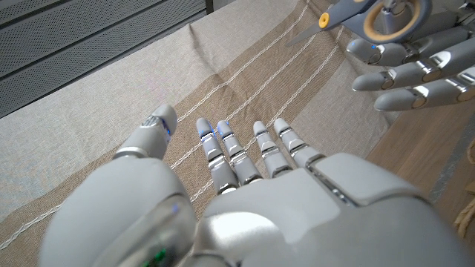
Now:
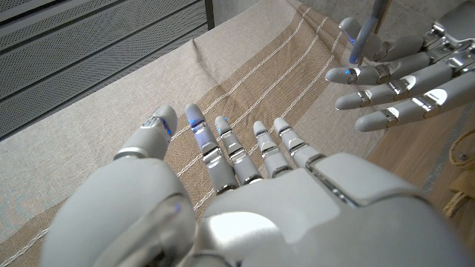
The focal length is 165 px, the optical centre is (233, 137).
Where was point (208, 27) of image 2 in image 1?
[207, 13]
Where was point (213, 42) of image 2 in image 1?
[211, 28]
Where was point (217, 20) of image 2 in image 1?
[216, 6]
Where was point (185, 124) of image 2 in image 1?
[181, 115]
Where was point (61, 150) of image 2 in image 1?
[46, 139]
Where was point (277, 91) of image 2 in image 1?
[277, 82]
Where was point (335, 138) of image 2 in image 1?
[337, 132]
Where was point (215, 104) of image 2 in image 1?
[212, 94]
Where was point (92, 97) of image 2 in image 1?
[80, 83]
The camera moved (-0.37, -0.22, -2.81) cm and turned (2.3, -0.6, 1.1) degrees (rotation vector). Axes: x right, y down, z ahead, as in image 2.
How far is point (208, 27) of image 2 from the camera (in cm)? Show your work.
In image 1: (207, 13)
Lens distortion: small, but non-square pixels can throw off triangulation
Depth ≈ 163.1 cm
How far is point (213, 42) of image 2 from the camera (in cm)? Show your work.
In image 1: (211, 28)
Lens distortion: small, but non-square pixels can throw off triangulation
Depth ≈ 75.9 cm
